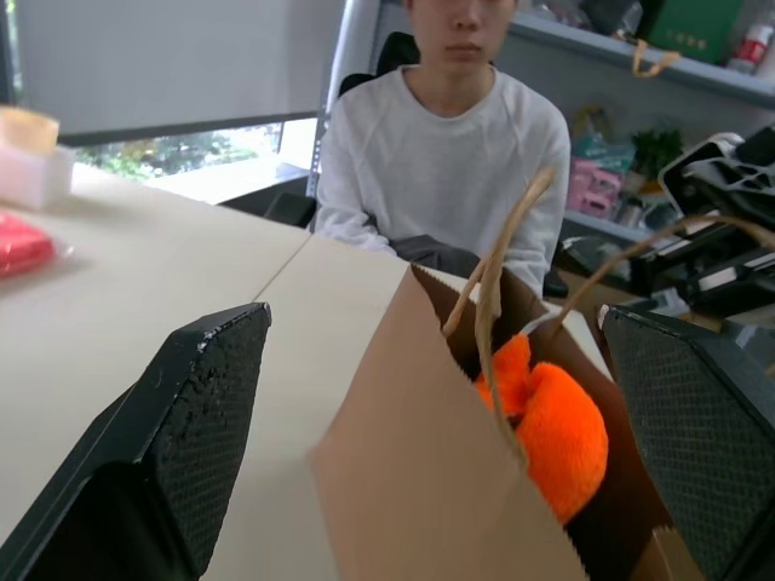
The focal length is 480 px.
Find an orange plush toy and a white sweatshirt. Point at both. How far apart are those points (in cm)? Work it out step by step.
Orange plush toy: pixel (561, 429), depth ≈ 18.4 cm
White sweatshirt: pixel (409, 172), depth ≈ 87.5 cm
Offset across the image ≈ 26.9 cm
Depth offset = 87.5 − 18.4 = 69.1 cm
Total distance = √(offset across the image² + depth offset²) = √(26.9² + 69.1²) = 74.2 cm
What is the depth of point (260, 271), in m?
0.543
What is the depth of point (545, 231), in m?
0.940
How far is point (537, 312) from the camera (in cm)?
23.7
